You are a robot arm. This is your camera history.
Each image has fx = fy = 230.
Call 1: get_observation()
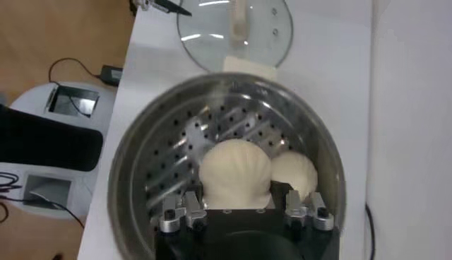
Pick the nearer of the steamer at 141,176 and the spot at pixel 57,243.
The steamer at 141,176.

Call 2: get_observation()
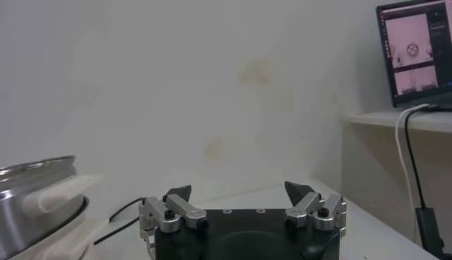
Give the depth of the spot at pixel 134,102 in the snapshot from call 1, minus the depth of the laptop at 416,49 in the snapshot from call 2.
-100mm.

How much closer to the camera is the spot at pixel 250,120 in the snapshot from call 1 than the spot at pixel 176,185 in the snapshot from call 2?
267mm.

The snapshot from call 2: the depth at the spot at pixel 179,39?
605mm.

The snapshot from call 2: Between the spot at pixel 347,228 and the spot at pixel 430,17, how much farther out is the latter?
198mm.

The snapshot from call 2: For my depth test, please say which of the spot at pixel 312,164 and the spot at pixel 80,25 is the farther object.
The spot at pixel 312,164.

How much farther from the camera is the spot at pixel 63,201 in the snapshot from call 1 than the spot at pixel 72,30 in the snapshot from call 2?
352mm.

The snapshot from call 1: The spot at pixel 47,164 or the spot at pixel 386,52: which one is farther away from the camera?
The spot at pixel 47,164.

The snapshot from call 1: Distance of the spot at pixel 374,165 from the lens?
524mm.

